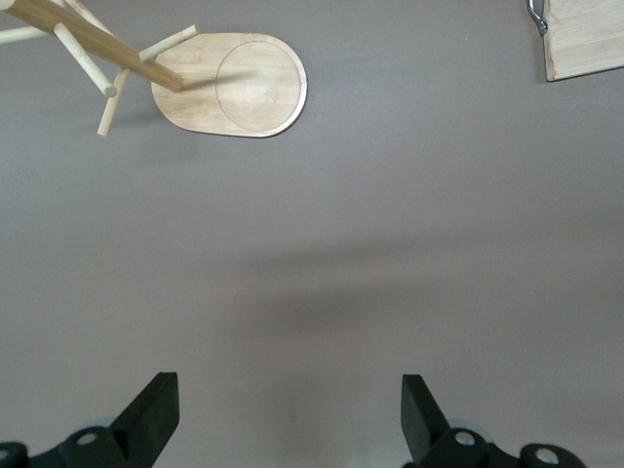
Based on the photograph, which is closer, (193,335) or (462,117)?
(462,117)

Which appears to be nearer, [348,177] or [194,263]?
[348,177]

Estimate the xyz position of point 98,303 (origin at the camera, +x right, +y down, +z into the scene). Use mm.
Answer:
(-350, 106, 607)

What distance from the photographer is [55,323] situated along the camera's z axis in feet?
2.03

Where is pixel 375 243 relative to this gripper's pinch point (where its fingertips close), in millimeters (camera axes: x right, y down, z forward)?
(101, -55, 402)

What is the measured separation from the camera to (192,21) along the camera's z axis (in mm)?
518

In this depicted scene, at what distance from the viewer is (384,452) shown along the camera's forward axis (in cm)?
63.8

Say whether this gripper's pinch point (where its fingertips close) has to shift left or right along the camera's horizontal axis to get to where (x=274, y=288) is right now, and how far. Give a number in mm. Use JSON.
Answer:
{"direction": "left", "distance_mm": 53}

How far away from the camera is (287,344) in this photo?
606mm

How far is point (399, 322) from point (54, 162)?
0.58m

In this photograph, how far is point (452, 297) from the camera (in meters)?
0.58

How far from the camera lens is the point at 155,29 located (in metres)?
0.52

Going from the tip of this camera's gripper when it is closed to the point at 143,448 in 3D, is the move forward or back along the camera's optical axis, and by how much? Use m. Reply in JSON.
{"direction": "back", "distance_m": 0.043}

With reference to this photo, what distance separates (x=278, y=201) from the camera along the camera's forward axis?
1.840ft

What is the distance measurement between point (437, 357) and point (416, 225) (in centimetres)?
21.6

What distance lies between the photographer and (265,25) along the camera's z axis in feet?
1.69

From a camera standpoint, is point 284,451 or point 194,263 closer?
point 194,263

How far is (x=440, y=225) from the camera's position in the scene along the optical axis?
1.823ft

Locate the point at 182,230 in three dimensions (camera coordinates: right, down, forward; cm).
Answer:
(-20.2, -1.2, 57.7)

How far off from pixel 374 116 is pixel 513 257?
0.29 meters

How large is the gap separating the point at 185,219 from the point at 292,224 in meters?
0.16

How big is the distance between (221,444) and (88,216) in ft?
1.44

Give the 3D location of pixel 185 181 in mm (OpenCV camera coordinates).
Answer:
(-193, -84, 562)

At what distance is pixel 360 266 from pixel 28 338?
0.56m

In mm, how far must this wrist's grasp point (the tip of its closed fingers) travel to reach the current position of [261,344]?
464
